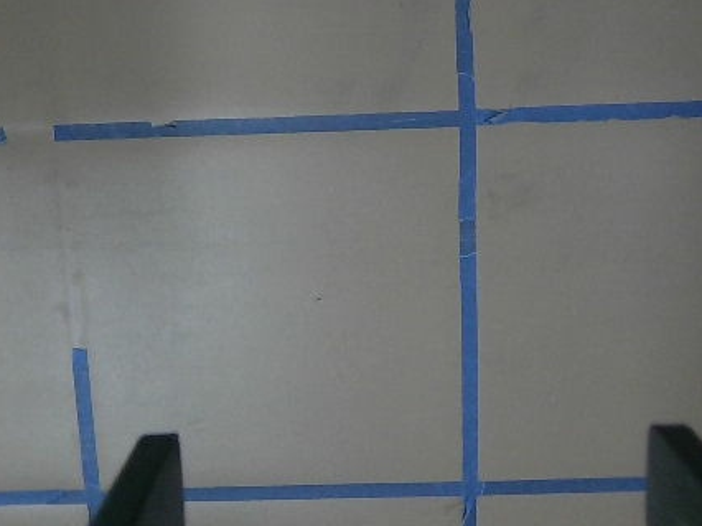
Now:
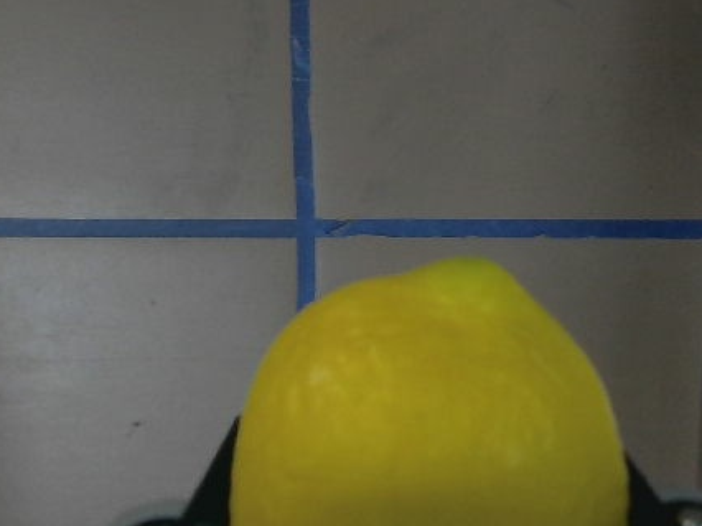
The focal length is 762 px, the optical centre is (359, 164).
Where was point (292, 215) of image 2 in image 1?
[455, 106]
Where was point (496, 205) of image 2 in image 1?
[634, 90]
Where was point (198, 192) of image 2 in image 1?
[374, 89]
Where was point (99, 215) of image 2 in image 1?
[288, 113]
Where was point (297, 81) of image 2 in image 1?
out of view
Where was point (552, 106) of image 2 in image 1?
[681, 1]
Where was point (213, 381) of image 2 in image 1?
[387, 258]
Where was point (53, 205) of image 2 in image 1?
[248, 106]
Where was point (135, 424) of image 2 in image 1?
[319, 300]
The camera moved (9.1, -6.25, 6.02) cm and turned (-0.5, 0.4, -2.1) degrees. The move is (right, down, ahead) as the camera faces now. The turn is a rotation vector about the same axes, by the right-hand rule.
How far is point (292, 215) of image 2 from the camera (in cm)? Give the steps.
In image 1: (455, 106)
Lens distortion: small
With the camera's turn undone = (455, 106) rotated by (0.5, -0.4, 2.1) degrees = (452, 103)
Parallax in x = 452 - 292 = 160 px
Pixels from centre = 452 - 359 = 93 px
Depth = (focal length * move right - pixels from centre * move ahead) / parallax = (762 * 9.1 - 93 * 6.02) / 160 = (6934.2 - 559.86) / 160 = 6374.34 / 160 = 39.8 cm
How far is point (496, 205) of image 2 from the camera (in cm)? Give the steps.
In image 1: (634, 90)
Lens distortion: small
With the camera's turn undone = (634, 90) rotated by (0.5, -0.4, 2.1) degrees = (631, 93)
Parallax in x = 631 - 496 = 135 px
Pixels from centre = 631 - 359 = 272 px
Depth = (focal length * move right - pixels from centre * move ahead) / parallax = (762 * 9.1 - 272 * 6.02) / 135 = (6934.2 - 1637.44) / 135 = 5296.76 / 135 = 39.2 cm
